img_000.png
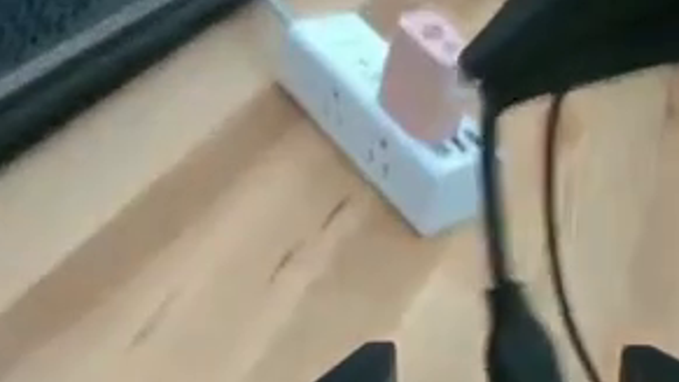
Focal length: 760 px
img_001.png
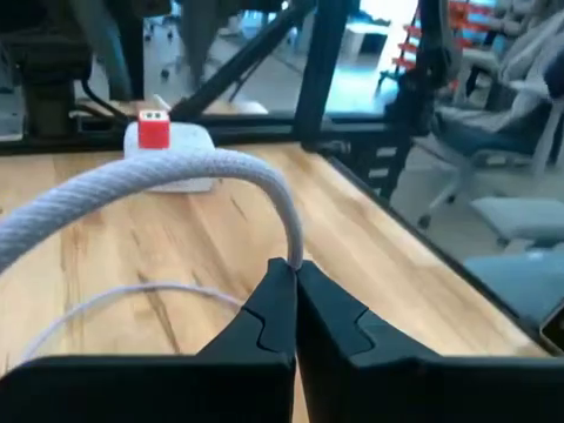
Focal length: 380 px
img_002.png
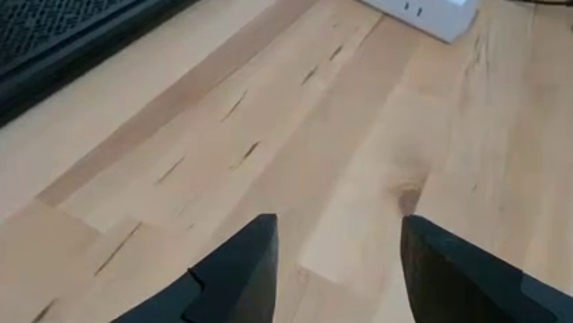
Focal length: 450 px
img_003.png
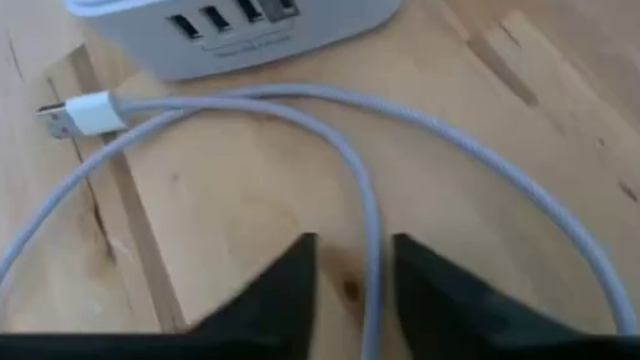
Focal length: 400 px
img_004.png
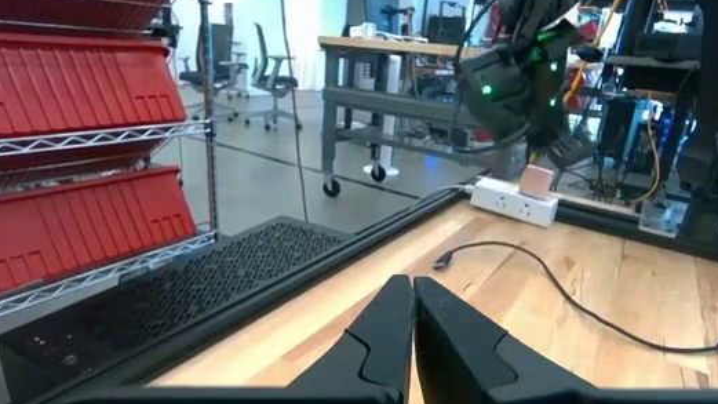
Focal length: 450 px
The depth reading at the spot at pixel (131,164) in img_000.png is 15 in.
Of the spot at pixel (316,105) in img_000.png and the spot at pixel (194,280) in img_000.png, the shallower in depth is the spot at pixel (194,280) in img_000.png.
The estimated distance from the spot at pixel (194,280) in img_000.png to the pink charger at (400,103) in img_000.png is 5 in.
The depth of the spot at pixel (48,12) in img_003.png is 7 in.
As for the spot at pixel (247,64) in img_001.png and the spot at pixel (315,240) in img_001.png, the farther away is the spot at pixel (247,64) in img_001.png.
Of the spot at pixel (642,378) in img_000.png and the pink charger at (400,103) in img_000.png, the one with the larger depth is the pink charger at (400,103) in img_000.png.
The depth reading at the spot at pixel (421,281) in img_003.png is 3 in.
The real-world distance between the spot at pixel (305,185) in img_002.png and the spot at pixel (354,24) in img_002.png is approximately 8 in.
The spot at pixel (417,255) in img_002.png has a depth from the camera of 4 in.
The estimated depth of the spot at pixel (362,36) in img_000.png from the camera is 16 in.
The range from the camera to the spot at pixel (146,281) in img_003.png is 5 in.
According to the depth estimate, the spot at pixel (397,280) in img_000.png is 13 in from the camera.
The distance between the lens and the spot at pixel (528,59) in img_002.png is 15 in.
